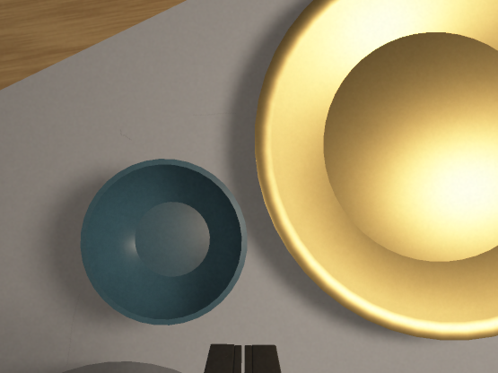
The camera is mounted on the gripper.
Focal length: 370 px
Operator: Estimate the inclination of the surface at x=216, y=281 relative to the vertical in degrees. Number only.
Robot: 29
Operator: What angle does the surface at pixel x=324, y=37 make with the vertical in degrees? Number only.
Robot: 69
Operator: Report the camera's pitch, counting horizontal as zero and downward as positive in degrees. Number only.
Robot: 84
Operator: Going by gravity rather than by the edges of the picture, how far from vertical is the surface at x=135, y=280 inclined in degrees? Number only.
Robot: 41
